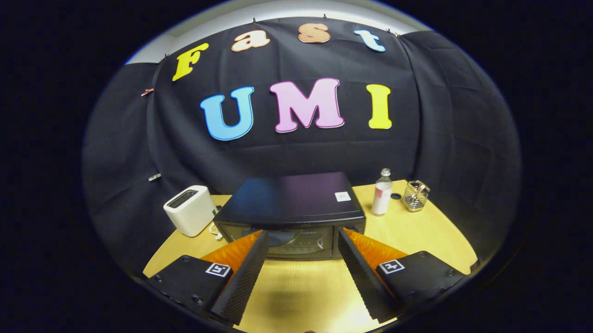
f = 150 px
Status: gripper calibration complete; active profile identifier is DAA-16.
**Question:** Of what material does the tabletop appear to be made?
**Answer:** Light-coloured wood

**Question:** I need to know: is the toaster oven at [289, 198] over 860 millimeters from the camera? Reply YES or NO.
**Answer:** NO.

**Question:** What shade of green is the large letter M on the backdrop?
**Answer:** It is not green; it is pinkish-purple.

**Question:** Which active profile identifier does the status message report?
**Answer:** DAA-16

**Question:** Estimate, in the real 3D scene, the distance from the spot at [189, 206] to the toaster oven at [289, 198]. Answer in a sentence.
**Answer:** The toaster oven at [289, 198] lies at a distance from the spot at [189, 206] of about 384 millimeters.

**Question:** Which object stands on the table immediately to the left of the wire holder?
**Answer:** A bottle

